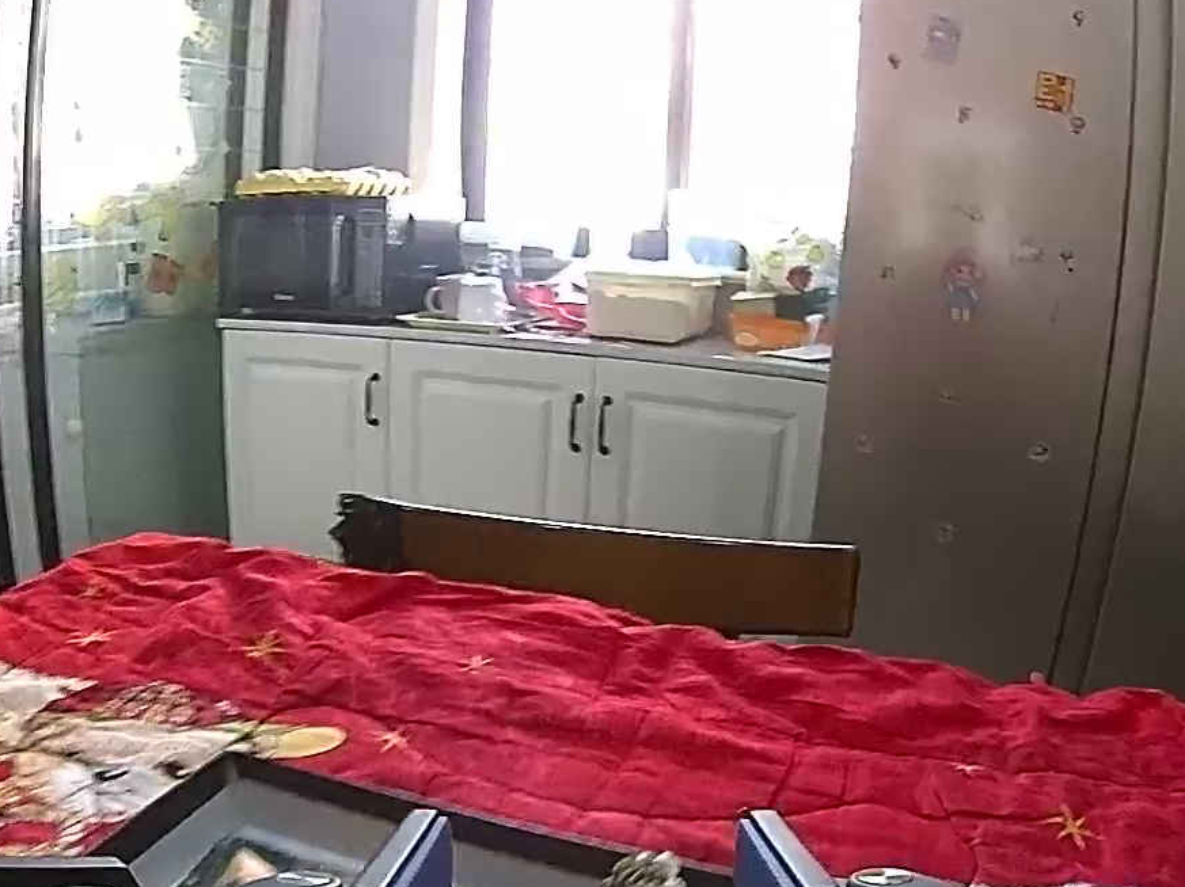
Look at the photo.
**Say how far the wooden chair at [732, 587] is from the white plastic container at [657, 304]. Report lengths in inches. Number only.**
49.7

